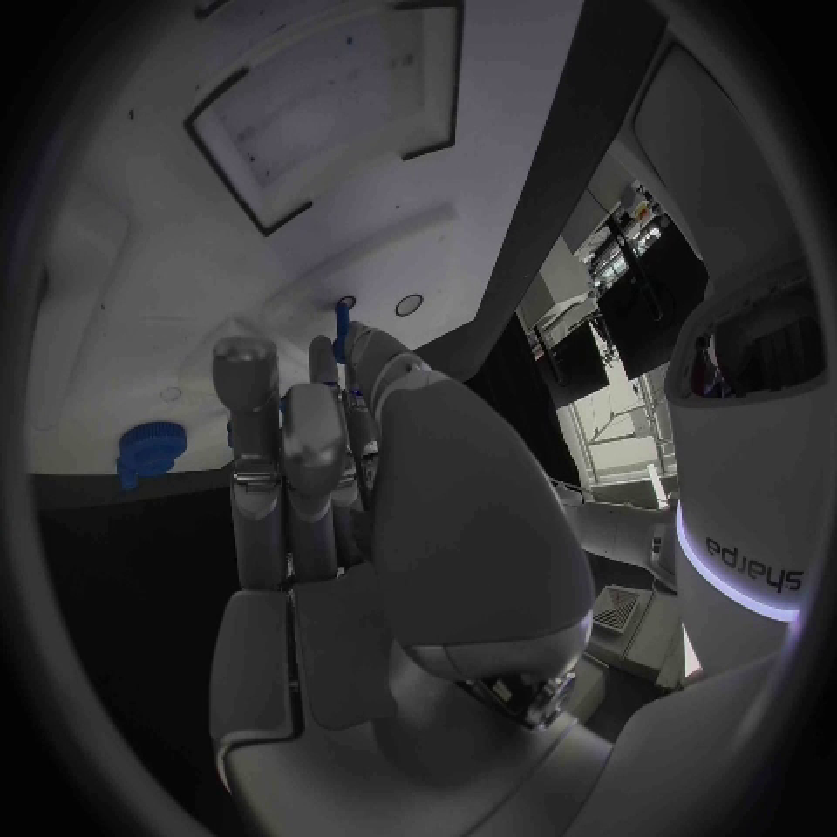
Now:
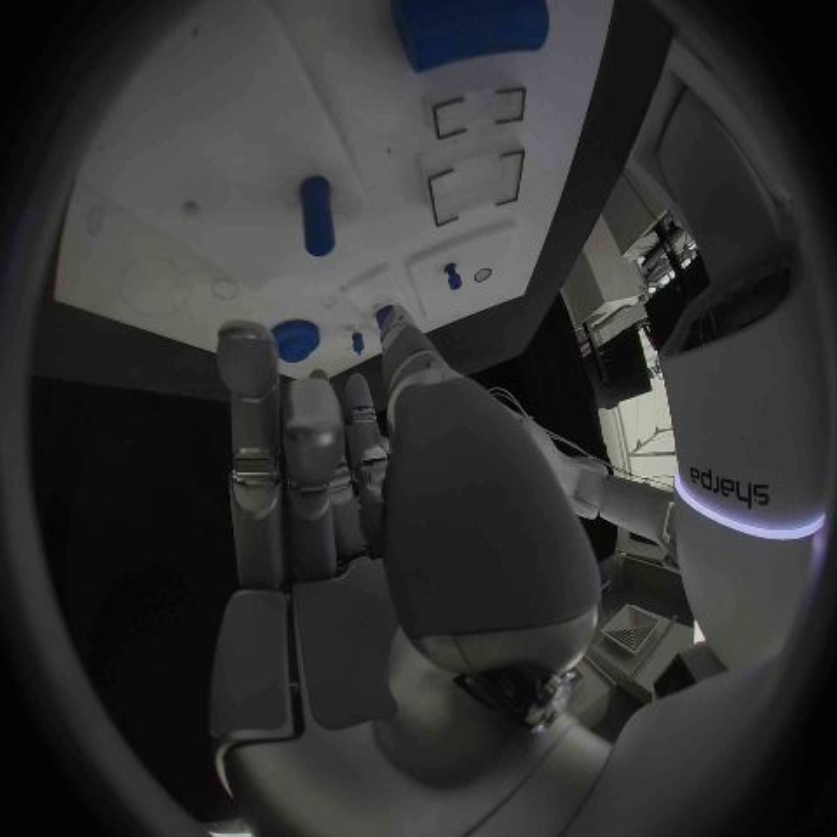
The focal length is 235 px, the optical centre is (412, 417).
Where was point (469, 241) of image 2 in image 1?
[373, 254]
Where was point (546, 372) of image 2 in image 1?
[500, 382]
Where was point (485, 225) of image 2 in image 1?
[402, 221]
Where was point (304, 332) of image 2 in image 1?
[157, 439]
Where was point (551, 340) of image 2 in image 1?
[503, 349]
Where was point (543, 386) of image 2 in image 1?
[497, 397]
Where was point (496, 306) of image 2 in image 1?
[437, 338]
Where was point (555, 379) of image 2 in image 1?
[509, 387]
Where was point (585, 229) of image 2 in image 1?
[558, 223]
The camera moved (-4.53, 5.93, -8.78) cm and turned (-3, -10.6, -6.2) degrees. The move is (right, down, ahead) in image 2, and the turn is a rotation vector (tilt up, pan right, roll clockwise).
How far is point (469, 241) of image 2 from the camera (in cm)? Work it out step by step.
Same point in image 1: (373, 254)
Lens distortion: too large to triangulate
Depth ≈ 19.0 cm
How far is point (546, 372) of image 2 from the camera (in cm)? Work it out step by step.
Same point in image 1: (500, 382)
Lens distortion: too large to triangulate
Depth ≈ 132.2 cm
